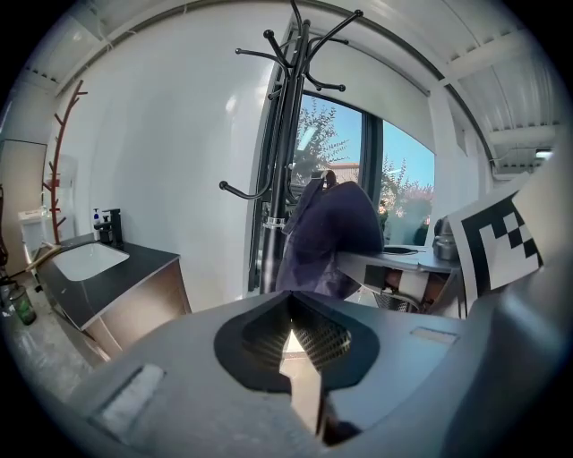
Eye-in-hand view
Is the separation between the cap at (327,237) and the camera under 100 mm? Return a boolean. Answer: False
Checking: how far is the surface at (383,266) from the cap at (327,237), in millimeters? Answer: It comes to 65 mm.
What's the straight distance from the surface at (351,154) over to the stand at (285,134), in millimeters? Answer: Roughly 800 mm.
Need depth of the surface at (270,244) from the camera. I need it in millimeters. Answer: 284 mm from the camera.
